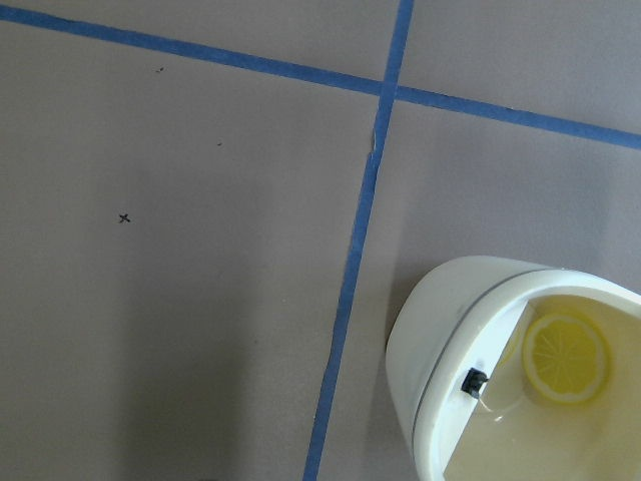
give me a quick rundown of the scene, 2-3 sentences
A plain greyish surface is crossed by two blue lines, with a few small dark marks on the left side. At the lower right, partly cut off by the frame, is a white rounded container with a cream interior and a yellow citrus slice visible inside. A small black patch sits on its rim.
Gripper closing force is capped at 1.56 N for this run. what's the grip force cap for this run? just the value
1.56 N
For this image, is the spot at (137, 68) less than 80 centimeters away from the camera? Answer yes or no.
yes
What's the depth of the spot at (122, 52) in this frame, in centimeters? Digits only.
32.2
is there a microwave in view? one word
No
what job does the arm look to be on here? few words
Unclear, maybe handling a bowl-like container
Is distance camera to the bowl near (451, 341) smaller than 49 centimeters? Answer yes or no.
yes
